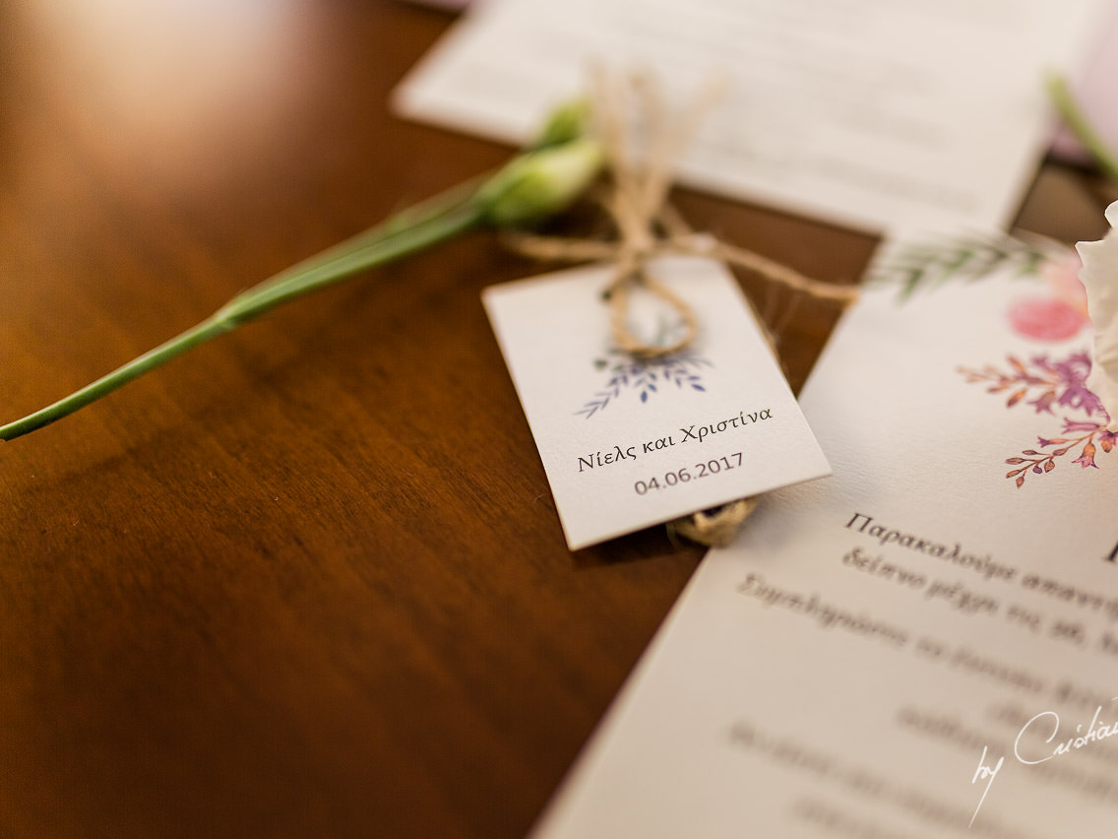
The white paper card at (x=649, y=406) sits 149 mm from the camera.
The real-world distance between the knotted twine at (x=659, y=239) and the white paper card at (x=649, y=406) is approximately 45 mm.
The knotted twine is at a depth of 182 mm.
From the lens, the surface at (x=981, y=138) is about 193 mm away.
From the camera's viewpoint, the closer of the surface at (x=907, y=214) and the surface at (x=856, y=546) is the surface at (x=856, y=546).
